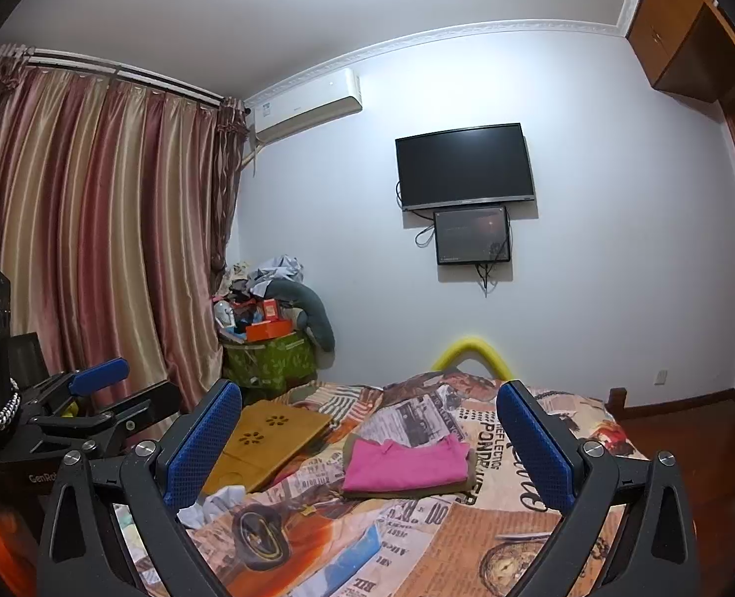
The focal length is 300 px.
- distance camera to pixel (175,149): 160.9 cm
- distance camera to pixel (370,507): 48.0 cm
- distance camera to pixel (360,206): 180.0 cm
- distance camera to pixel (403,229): 170.9 cm
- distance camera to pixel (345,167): 181.2 cm
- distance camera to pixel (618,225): 119.5 cm
